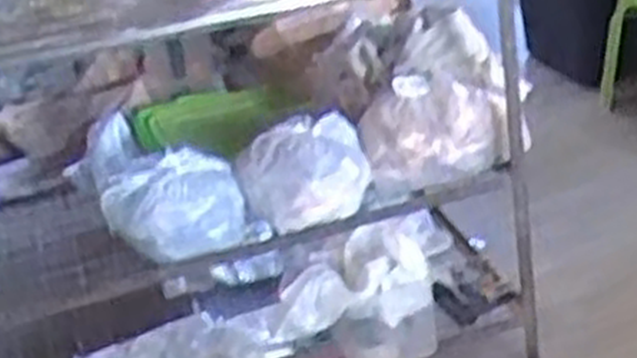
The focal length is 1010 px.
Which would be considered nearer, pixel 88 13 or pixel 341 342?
pixel 88 13

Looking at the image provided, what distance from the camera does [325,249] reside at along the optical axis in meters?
1.855

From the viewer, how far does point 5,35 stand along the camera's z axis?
152.5 centimetres

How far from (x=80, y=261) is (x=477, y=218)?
29.73 inches

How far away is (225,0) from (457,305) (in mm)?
771

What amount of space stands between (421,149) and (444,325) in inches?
14.44

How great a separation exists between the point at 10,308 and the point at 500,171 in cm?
89.3

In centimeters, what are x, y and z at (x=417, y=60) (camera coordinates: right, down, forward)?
(18.5, -22.1, 190.4)

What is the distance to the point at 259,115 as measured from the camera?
250.1 cm

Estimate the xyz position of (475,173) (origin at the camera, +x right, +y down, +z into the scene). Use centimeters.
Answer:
(29.3, -1.0, 187.6)

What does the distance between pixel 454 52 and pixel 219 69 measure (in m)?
0.948

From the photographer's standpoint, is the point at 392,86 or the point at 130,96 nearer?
the point at 392,86

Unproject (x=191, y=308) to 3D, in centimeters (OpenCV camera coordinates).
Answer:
(-27.3, 28.4, 227.5)

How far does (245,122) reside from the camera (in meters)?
2.524

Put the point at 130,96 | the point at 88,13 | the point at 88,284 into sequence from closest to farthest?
the point at 88,13 → the point at 88,284 → the point at 130,96

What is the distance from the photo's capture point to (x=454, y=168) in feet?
6.080

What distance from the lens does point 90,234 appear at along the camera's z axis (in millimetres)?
1949

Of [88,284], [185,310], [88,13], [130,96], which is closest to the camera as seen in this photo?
[88,13]

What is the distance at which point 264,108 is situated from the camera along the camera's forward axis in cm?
249.4

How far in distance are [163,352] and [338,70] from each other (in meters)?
0.688

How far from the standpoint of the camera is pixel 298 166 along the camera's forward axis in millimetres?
1812

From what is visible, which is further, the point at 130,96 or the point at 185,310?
the point at 130,96

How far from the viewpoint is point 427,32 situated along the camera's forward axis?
191.5 centimetres
